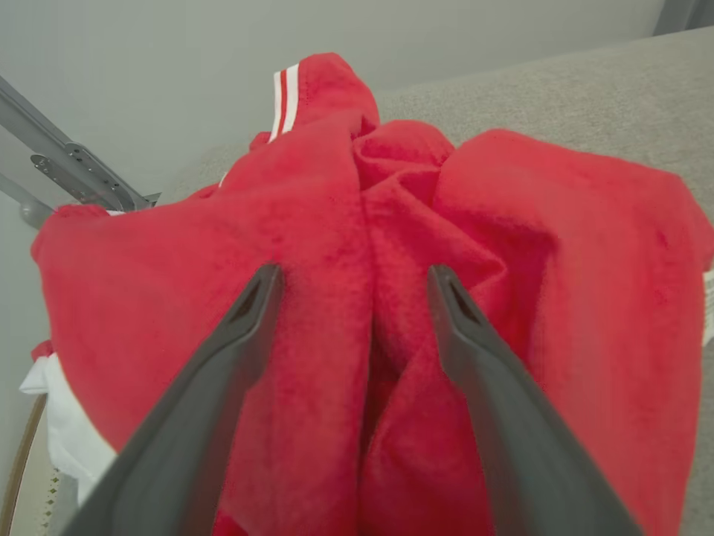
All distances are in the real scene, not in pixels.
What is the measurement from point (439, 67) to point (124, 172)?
56.5cm

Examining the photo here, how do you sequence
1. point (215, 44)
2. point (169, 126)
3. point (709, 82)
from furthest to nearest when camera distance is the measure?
1. point (169, 126)
2. point (215, 44)
3. point (709, 82)

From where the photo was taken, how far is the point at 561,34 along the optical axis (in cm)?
48.4

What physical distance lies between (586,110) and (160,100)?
0.56m

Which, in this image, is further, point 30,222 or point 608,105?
point 30,222

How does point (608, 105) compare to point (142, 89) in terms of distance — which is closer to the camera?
point (608, 105)

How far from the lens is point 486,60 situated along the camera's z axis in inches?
20.19

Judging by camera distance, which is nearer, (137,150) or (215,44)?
(215,44)

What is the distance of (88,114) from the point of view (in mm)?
524

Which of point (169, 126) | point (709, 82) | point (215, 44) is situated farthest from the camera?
point (169, 126)

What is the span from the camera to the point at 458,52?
0.50 meters

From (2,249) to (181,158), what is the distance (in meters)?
0.29

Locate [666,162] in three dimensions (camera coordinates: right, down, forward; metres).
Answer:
(0.149, -0.051, 0.173)

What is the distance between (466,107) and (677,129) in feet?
0.36

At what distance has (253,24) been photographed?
0.44m

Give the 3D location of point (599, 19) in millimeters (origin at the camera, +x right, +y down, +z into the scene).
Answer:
(323, -330, 468)

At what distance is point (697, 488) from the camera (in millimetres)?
116

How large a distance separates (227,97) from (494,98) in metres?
0.44

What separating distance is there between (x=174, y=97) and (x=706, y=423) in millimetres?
636

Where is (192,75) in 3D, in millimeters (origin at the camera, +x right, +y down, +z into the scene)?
(-232, -272, 492)

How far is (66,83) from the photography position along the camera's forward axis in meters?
0.48

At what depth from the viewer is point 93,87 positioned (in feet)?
1.60

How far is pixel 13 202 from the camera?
47.8 centimetres
